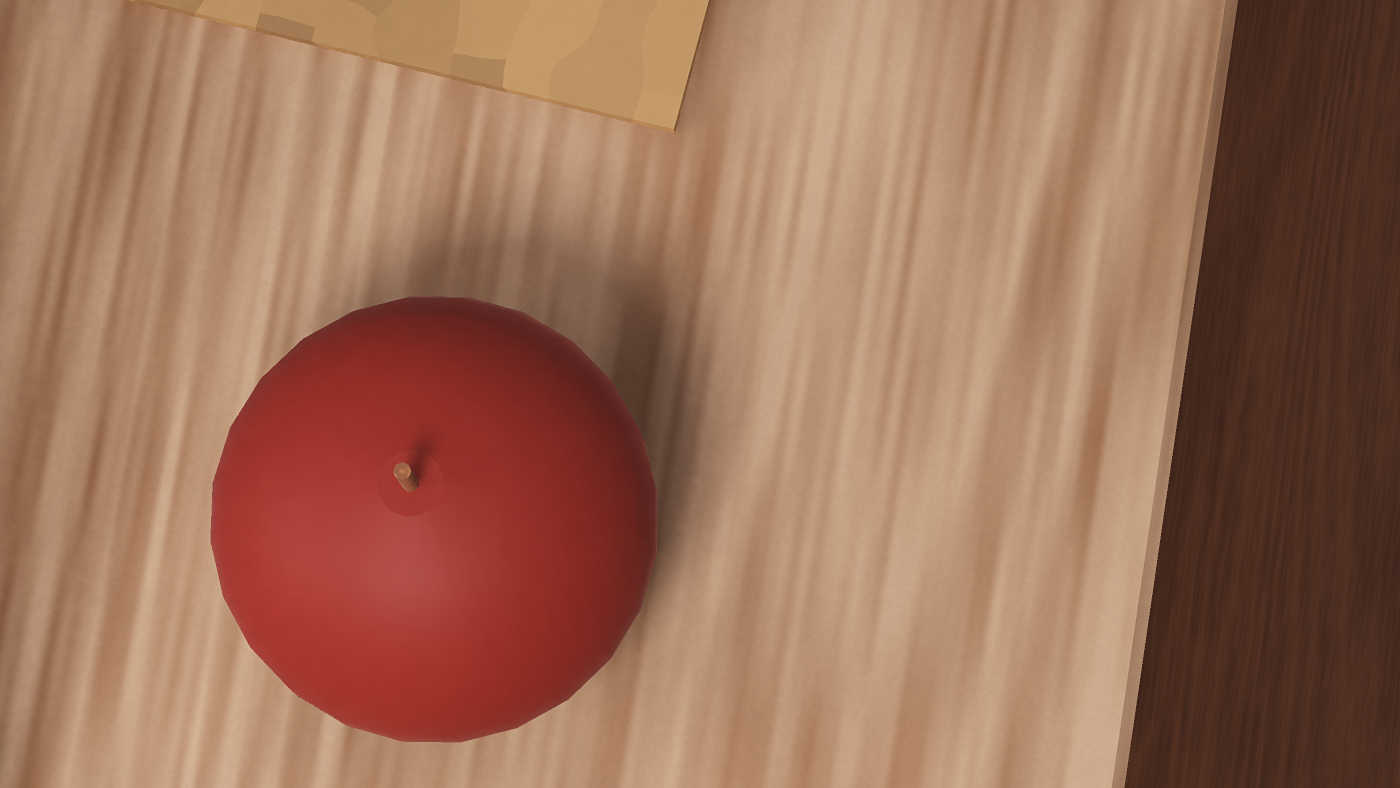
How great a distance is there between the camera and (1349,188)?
67.32 inches

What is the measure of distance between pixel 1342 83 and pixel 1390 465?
0.465ft

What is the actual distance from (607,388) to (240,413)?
0.06m

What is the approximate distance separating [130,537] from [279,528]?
6.6cm

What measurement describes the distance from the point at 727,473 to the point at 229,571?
0.287 feet

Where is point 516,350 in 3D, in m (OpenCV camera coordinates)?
(-0.027, -0.006, 0.698)

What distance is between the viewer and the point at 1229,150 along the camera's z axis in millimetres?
1715

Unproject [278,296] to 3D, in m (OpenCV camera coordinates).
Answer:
(-0.067, -0.016, 0.755)

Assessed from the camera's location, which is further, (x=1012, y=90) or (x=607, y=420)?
(x=1012, y=90)

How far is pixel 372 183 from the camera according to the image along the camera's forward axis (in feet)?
2.49

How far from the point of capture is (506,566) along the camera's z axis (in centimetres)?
68.6

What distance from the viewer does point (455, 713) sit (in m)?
0.70

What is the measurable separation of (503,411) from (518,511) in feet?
0.05

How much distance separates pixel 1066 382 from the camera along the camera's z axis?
0.74 meters

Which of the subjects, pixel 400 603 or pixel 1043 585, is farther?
pixel 1043 585

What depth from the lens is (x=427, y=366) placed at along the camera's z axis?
69.2 cm

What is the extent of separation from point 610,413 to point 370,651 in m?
0.05

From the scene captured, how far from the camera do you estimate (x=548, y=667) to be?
69.6 cm

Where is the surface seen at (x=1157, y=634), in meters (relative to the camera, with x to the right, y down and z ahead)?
(0.163, 0.086, 1.683)

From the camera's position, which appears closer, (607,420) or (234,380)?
(607,420)

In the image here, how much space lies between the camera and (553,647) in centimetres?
69.4
